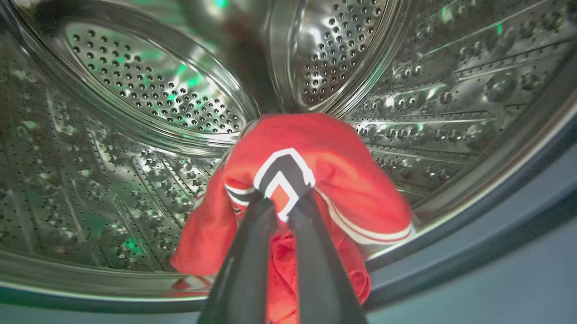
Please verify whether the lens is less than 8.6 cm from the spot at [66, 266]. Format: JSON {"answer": false}
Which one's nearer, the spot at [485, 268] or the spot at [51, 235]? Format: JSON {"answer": "spot at [485, 268]"}
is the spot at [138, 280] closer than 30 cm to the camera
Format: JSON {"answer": true}
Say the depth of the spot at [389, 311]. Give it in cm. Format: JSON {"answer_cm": 15.1}
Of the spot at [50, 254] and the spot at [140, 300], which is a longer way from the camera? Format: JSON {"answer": "spot at [140, 300]"}
